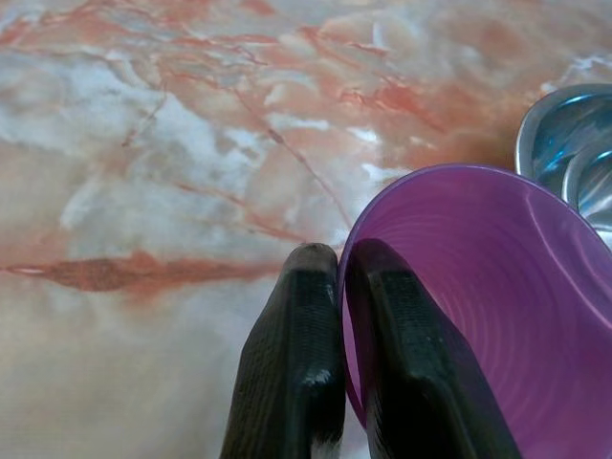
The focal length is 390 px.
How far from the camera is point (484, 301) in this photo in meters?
0.131

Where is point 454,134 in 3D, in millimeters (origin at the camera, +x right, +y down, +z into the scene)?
(96, -60, 251)

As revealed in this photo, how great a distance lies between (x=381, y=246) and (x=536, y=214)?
0.054m

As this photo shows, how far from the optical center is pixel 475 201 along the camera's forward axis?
114 mm

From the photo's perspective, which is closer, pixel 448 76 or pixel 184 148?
pixel 184 148

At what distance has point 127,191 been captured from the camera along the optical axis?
0.196 metres

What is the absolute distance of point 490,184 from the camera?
0.108 metres

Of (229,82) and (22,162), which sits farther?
(229,82)

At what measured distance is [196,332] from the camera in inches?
6.55

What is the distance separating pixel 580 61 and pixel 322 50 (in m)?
0.220

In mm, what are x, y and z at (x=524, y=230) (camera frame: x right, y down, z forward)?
(65, 1, 114)

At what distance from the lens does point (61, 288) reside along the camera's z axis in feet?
0.551

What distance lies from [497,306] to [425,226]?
0.124ft

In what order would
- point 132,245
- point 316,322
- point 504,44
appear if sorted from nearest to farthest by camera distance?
point 316,322 < point 132,245 < point 504,44

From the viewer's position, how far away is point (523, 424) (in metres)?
0.105

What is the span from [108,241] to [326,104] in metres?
0.150

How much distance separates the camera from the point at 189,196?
0.200 metres

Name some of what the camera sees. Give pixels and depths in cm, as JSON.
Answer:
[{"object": "cup", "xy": [488, 297], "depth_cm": 13.0}]
